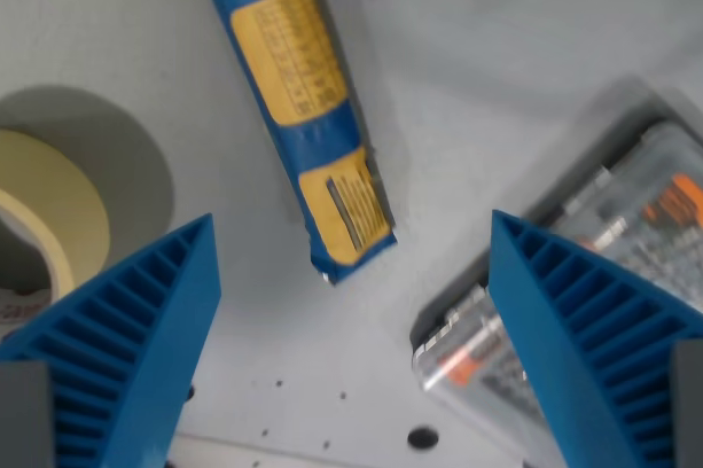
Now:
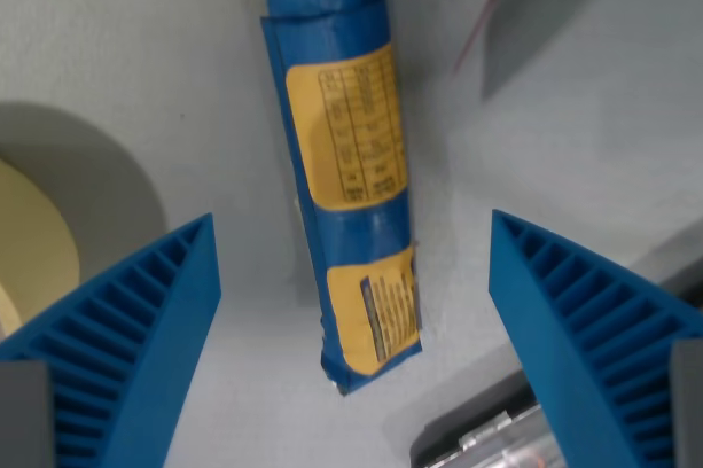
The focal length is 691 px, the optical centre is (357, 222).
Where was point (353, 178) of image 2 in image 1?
[299, 93]
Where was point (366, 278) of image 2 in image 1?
[329, 178]
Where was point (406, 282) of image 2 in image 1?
[364, 178]
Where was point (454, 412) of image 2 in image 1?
[439, 296]
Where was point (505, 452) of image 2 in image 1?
[483, 319]
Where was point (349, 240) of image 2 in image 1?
[309, 147]
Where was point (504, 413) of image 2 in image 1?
[476, 285]
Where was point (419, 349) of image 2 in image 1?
[393, 241]
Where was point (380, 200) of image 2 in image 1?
[325, 109]
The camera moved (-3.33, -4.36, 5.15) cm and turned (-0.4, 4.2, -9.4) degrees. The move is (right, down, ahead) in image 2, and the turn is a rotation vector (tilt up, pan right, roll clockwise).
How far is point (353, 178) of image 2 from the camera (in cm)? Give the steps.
In image 1: (299, 93)
Lens distortion: small
With the camera's turn undone = (299, 93) rotated by (0.4, -4.2, 9.4) degrees = (270, 75)
Shift in y = 75 − 178 = -103 px
Pixels from centre = 75 − 222 = -147 px
Depth = (focal length × move down − pixels from centre × move ahead) ÷ shift = (691 × (-4.36) − (-147) × 5.15) ÷ (-103) = (-3012.76 − (-757.05)) ÷ (-103) = -2255.71 ÷ (-103) = 21.9 cm
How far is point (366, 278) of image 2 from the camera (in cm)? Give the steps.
In image 1: (329, 178)
Lens distortion: small
With the camera's turn undone = (329, 178) rotated by (0.4, -4.2, 9.4) degrees = (286, 165)
Shift in y = 165 − 278 = -113 px
Pixels from centre = 165 − 222 = -57 px
Depth = (focal length × move down − pixels from centre × move ahead) ÷ shift = (691 × (-4.36) − (-57) × 5.15) ÷ (-113) = (-3012.76 − (-293.55)) ÷ (-113) = -2719.21 ÷ (-113) = 24.1 cm
